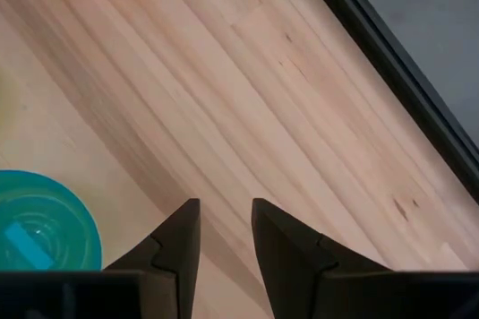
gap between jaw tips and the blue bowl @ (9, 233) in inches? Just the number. 7.9
